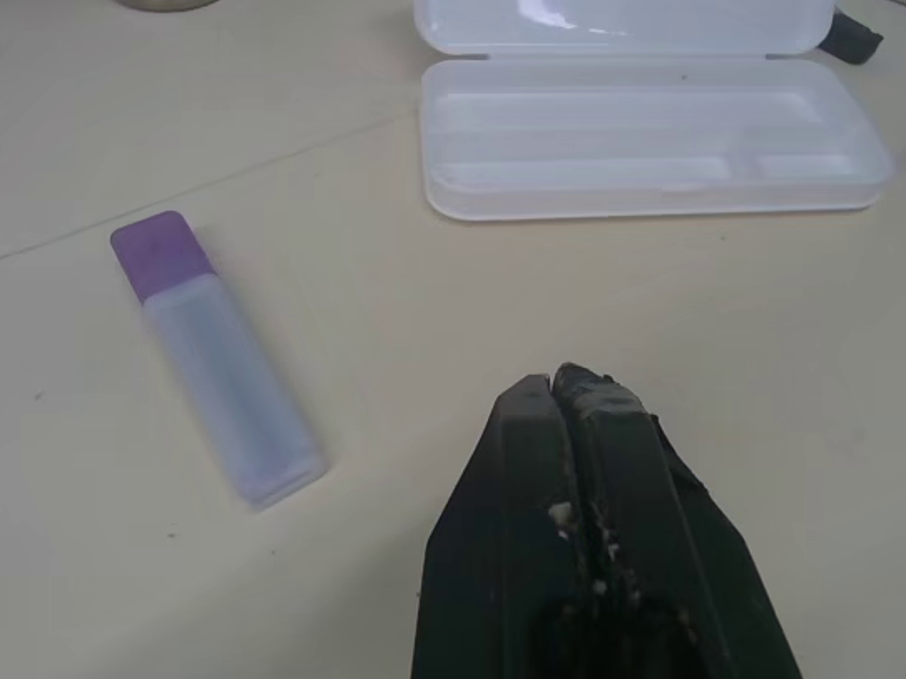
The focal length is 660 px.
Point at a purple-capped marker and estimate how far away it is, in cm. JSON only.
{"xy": [258, 430], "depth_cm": 20.0}
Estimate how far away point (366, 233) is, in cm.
26.3
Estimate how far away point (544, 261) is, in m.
0.259
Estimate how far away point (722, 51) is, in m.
0.328
